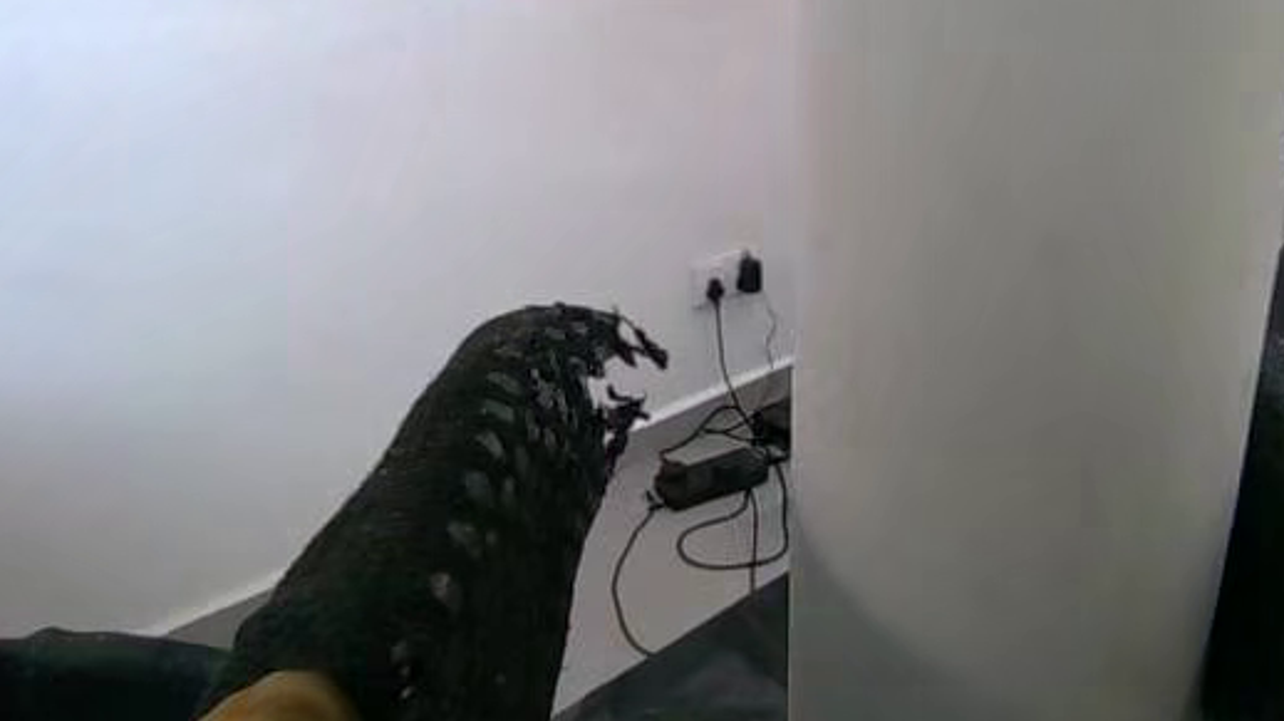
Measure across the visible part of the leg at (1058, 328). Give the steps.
Real span ≈ 3.1 cm
Edges: (798, 325), (1262, 332)
Span in the image = √((1262 - 798)² + (332 - 325)²) = 464 px
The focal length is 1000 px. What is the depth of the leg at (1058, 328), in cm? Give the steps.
Distance from the camera = focal length · real span / span in the image = 1000 · 3.1 / 464 = 6.7 cm
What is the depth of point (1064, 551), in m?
0.066
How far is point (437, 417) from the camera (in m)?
0.074
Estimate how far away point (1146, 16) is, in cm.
5.7
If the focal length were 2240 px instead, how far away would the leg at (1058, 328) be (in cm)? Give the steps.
Distance from the camera = focal length · real span / span in the image = 2240 · 3.1 / 464 = 15.0 cm
